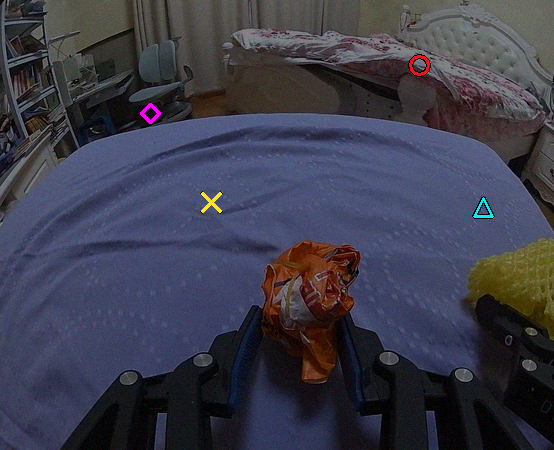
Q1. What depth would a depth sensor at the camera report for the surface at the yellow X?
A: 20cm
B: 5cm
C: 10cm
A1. A: 20cm

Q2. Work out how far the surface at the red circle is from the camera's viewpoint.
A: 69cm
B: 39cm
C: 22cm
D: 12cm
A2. B: 39cm

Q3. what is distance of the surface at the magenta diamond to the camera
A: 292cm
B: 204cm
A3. B: 204cm

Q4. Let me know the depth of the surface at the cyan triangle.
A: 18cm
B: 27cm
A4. A: 18cm

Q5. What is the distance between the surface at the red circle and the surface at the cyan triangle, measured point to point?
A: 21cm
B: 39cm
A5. B: 39cm

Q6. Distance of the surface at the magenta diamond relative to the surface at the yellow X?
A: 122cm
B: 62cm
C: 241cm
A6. C: 241cm

